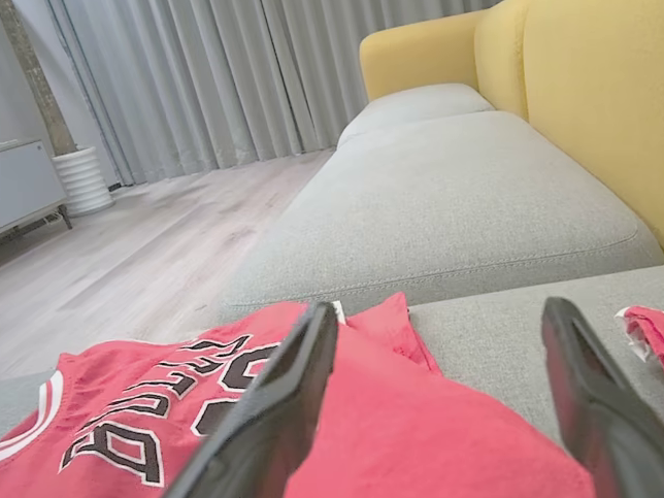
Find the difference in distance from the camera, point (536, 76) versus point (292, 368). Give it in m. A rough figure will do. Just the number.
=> 1.2
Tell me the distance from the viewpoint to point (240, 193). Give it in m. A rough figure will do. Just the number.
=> 2.9
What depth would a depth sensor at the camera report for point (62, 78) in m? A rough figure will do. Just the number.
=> 3.8
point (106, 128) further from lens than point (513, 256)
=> Yes.
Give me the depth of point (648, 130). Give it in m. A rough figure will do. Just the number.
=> 0.6
